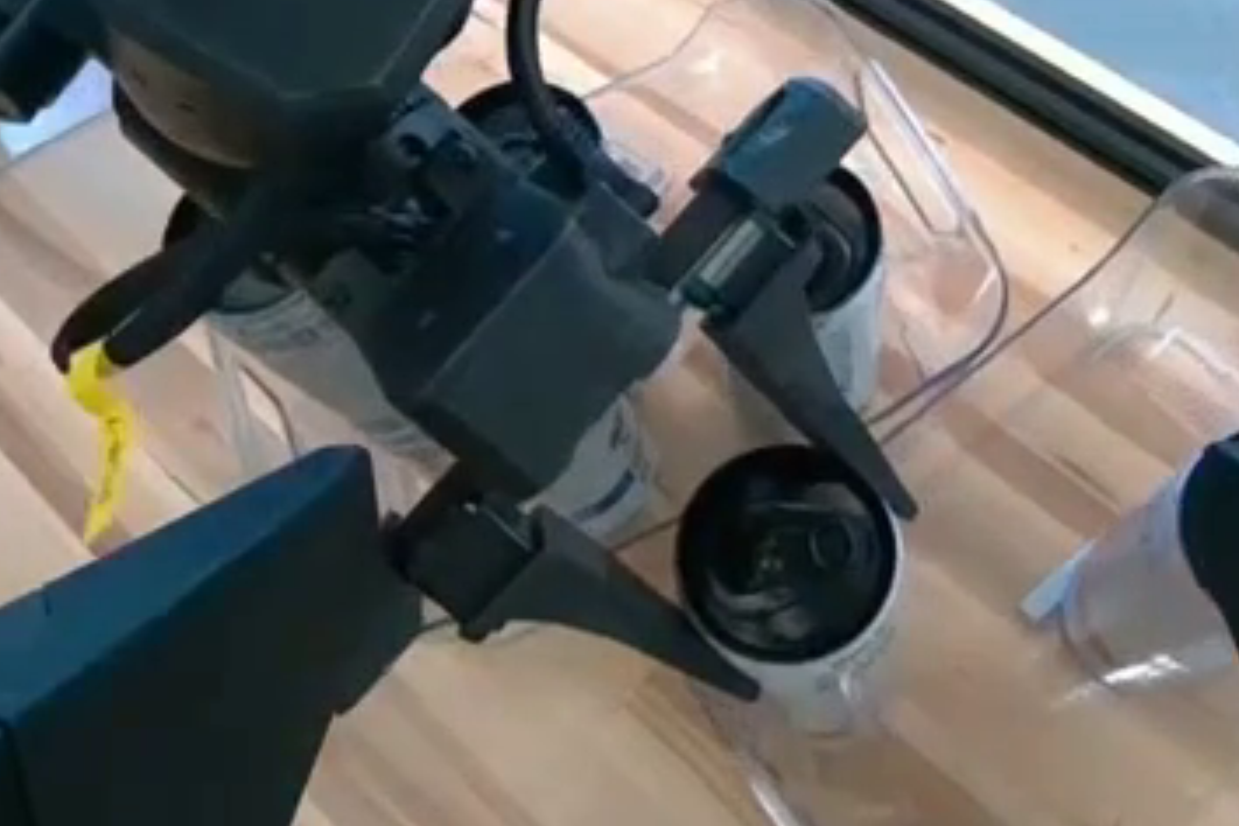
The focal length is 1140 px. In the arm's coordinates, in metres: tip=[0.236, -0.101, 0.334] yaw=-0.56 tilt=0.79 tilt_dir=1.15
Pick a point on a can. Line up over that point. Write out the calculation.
Can: pixel (785, 544)
Going straight down, the gripper lands at: (841, 675)
Error right in the image ≈ -0.012 m
Error up in the image ≈ 0.030 m
Image right, in the arm's axes = (cos(yaw), sin(yaw)) = (cos(-0.56), sin(-0.56)) = (0.847, -0.531)
Image up, in the arm's axes = (-sin(yaw), cos(yaw)) = (0.531, 0.847)
Move = error right × image right + error up × image up = -0.012 × (0.847, -0.531) + 0.030 × (0.531, 0.847) = (0.006, 0.032) m
Goal = tip + move = (0.236, -0.101) + (0.006, 0.032) = (0.242, -0.069) m
Length of the move = √(0.006² + 0.032²) = 0.033 m
Lined up to begin with (within 0.02 m)? 0.033 ≥ 0.02, so no
